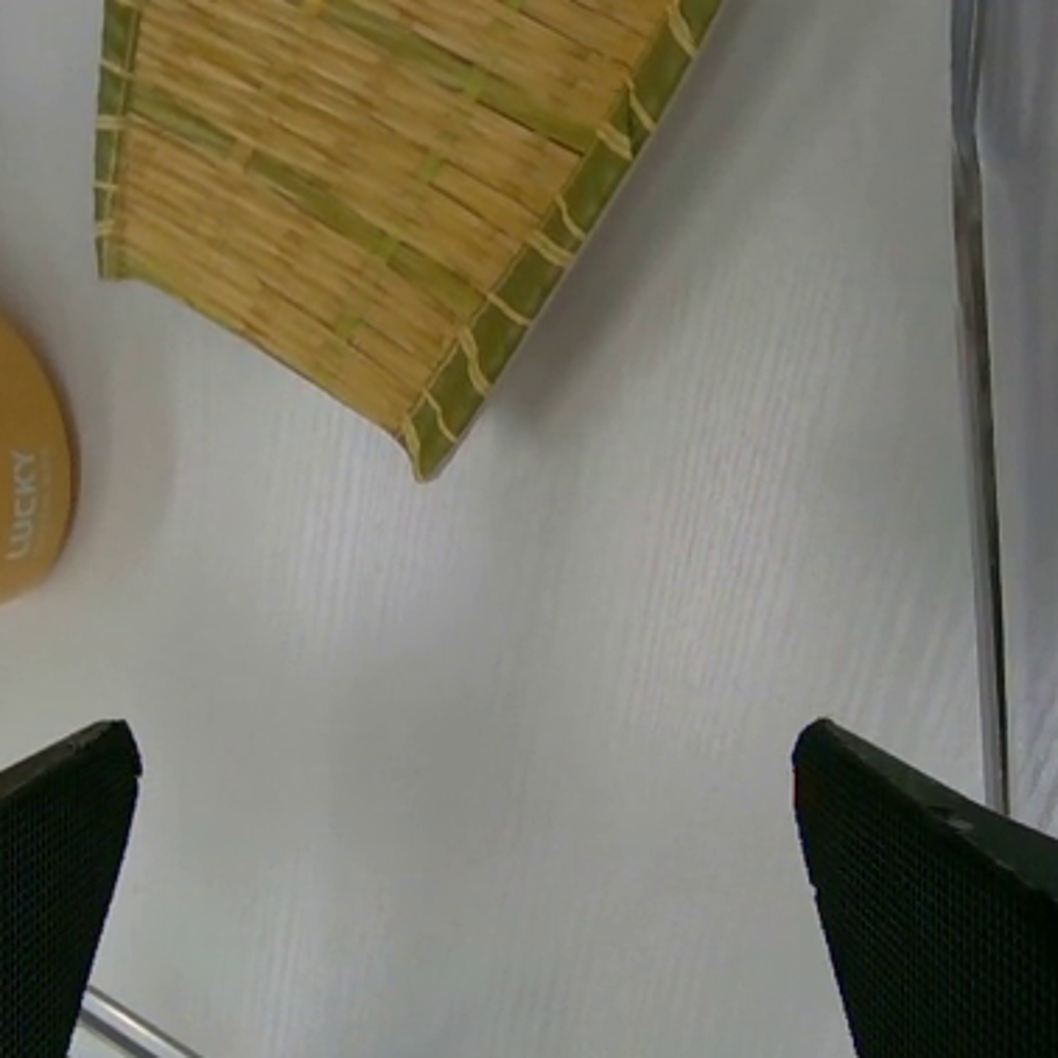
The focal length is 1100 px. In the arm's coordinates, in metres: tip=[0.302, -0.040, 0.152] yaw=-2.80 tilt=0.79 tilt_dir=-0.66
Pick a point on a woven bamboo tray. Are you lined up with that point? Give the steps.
Woven bamboo tray: pixel (376, 124)
Where the gripper would land if lowered straight down: (742, 564)
Offset right in the picture: about -0.095 m
Offset up in the picture: about 0.107 m
Picture right, in the arm's axes = (cos(yaw), sin(yaw)) = (cos(-2.80), sin(-2.80)) = (-0.942, -0.335)
Picture up, in the arm's axes = (-sin(yaw), cos(yaw)) = (0.335, -0.942)
Move = offset right * picture right + offset up * picture up = -0.095 * (-0.942, -0.335) + 0.107 * (0.335, -0.942) = (0.125, -0.069) m
Target = tip + move = (0.302, -0.040) + (0.125, -0.069) = (0.427, -0.109) m
Length of the move = sqrt(0.125^2 + (-0.069)^2) = 0.143 m
Lined up (within 0.02 m)? 0.143 >= 0.02, so no
